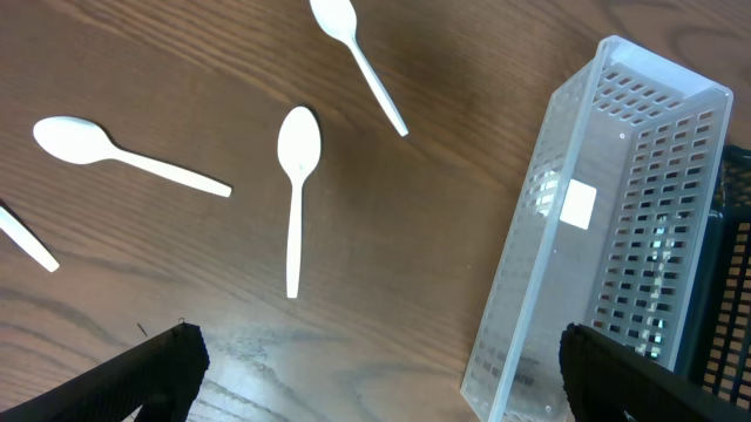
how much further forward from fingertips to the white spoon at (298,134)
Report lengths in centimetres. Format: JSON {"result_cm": 27.0}
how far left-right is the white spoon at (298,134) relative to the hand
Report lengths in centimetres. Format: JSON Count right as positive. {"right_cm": -7.2}
